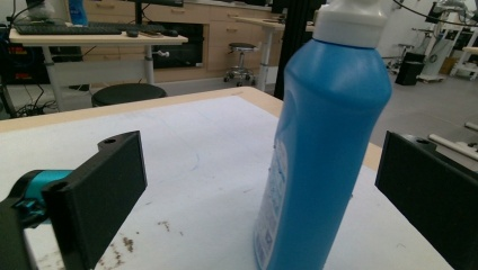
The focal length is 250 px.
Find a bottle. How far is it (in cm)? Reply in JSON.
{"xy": [337, 87], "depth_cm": 10.8}
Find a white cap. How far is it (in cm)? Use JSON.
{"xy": [351, 19], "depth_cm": 10.9}
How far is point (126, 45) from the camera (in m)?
1.232
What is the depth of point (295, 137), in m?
0.129
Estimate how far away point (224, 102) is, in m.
0.510
